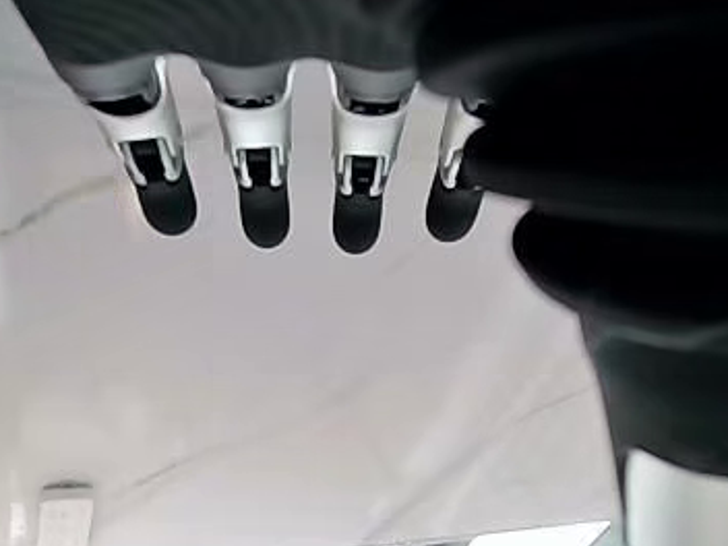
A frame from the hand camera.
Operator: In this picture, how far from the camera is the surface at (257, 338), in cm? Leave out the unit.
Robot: 78.5
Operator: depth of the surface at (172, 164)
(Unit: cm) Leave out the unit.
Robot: 15.0
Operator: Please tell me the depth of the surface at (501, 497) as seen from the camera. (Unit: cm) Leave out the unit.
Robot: 122.0
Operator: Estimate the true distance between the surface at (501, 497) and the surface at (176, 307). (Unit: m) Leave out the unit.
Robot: 0.799
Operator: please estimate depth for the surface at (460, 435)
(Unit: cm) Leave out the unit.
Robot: 104.5
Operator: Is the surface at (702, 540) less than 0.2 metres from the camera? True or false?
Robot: True
